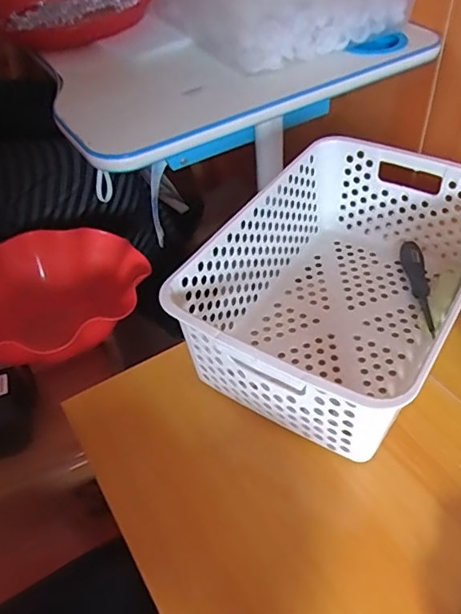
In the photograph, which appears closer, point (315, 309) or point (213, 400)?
point (213, 400)

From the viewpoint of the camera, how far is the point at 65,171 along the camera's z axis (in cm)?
70.1

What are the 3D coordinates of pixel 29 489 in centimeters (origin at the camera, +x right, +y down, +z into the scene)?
(-19.1, 17.4, 49.8)

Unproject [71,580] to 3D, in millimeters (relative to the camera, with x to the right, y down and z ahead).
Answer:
(-129, 224, 424)

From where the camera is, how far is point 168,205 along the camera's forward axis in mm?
1060

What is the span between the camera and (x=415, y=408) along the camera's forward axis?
1.405 ft

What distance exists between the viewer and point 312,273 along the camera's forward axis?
22.88 inches

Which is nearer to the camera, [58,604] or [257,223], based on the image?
[58,604]

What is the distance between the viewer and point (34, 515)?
519 mm

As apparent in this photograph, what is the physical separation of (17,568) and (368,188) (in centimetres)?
55.3

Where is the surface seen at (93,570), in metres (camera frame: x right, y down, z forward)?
(-0.113, 0.217, 0.427)

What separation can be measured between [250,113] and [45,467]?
1.368 ft

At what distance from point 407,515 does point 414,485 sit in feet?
0.080

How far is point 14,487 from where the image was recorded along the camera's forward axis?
49.6cm

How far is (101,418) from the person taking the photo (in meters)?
0.468

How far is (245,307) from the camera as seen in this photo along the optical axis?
529mm

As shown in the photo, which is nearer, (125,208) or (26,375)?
(26,375)

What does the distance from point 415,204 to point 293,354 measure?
220mm

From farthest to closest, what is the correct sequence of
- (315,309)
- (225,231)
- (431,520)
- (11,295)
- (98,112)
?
1. (98,112)
2. (11,295)
3. (315,309)
4. (225,231)
5. (431,520)

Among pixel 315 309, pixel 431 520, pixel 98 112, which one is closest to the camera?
pixel 431 520

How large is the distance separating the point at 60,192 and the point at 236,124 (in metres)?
0.285

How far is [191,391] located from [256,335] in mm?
94

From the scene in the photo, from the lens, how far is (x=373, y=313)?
1.739ft
